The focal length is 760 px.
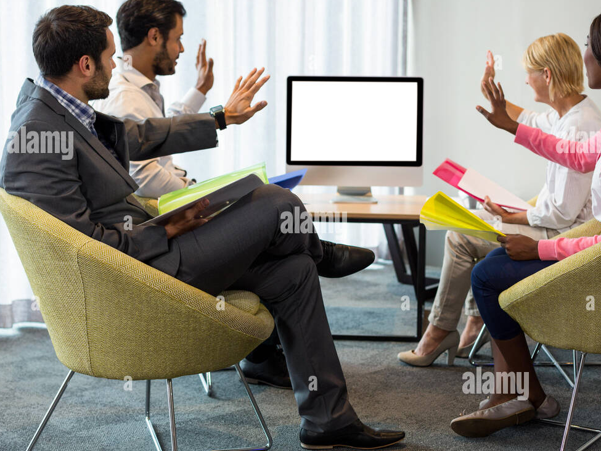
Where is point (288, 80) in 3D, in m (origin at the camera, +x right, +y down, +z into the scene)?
(-0.05, -0.61, 3.23)

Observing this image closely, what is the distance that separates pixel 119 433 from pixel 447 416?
1019 millimetres

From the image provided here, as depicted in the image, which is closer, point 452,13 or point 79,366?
point 79,366

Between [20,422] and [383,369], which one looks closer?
[20,422]

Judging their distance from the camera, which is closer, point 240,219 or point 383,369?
point 240,219

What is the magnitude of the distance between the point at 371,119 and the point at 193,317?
66.5 inches

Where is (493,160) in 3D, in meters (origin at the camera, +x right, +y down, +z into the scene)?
(1.16, -0.39, 4.57)

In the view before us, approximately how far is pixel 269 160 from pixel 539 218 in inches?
88.3

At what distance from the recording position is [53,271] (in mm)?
1781

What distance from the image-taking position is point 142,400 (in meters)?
2.57

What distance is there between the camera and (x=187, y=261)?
1.89 metres

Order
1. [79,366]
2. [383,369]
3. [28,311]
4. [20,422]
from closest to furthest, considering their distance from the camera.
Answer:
[79,366] → [20,422] → [383,369] → [28,311]

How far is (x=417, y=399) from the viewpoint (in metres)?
2.55

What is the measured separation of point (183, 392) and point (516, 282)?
3.99 feet

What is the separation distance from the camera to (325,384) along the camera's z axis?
208cm

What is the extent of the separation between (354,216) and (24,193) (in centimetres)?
144

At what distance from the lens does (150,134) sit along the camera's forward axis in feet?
7.90

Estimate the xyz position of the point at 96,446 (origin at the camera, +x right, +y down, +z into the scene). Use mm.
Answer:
(-590, 640, 2187)

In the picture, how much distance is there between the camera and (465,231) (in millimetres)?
2137

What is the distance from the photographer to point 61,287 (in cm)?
179

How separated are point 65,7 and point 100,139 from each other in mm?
361

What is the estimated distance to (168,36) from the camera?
2860mm

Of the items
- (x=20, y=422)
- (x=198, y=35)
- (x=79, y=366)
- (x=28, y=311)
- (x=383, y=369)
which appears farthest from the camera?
(x=198, y=35)
